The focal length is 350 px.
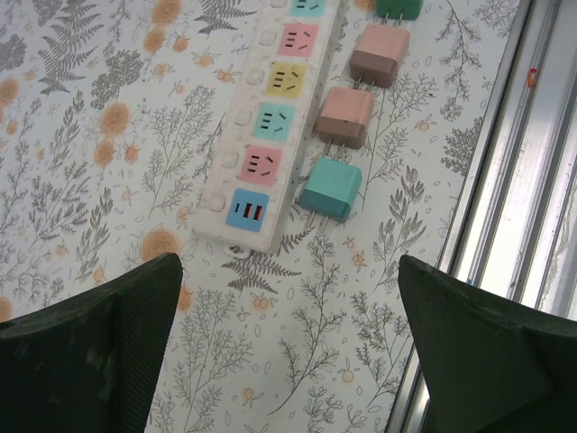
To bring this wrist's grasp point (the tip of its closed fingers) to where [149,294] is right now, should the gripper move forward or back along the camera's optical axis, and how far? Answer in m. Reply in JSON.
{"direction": "back", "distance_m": 0.034}

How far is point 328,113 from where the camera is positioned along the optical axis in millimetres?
312

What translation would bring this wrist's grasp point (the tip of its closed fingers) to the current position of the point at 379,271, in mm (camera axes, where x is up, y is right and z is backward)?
(-27, 79, -151)

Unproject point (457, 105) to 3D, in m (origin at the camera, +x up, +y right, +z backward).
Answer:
(0.098, 0.152, -0.309)

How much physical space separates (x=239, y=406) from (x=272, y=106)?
10.65 inches

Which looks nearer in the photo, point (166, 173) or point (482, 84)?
point (482, 84)

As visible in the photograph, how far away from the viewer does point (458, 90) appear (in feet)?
1.020

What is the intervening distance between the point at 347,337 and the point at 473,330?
0.222 meters

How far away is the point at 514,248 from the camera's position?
0.907ft

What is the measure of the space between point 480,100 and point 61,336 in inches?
13.42

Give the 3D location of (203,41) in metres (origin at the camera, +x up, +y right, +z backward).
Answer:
(0.200, -0.093, -0.400)

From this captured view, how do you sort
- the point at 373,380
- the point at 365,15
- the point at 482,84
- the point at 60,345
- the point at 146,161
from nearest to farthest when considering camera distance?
1. the point at 60,345
2. the point at 373,380
3. the point at 482,84
4. the point at 365,15
5. the point at 146,161

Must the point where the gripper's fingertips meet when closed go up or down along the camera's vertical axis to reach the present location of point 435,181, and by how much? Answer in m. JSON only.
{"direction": "up", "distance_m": 0.049}

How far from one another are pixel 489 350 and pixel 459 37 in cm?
32.8

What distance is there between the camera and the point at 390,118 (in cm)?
32.3

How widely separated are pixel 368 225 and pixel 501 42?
7.86 inches

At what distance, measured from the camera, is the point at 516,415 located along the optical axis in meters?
0.072

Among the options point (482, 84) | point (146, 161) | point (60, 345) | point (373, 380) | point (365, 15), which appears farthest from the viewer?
point (146, 161)

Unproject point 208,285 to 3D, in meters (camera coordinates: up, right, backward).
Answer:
(-0.066, -0.074, -0.340)

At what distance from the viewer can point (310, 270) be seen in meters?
0.316

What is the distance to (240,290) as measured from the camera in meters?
0.331

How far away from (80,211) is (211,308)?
20.0 cm

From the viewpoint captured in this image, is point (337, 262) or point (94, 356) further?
point (337, 262)

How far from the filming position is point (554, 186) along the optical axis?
27.7cm

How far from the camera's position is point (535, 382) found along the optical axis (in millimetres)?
65

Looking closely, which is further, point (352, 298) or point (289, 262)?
point (289, 262)

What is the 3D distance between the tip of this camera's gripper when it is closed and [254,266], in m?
0.186
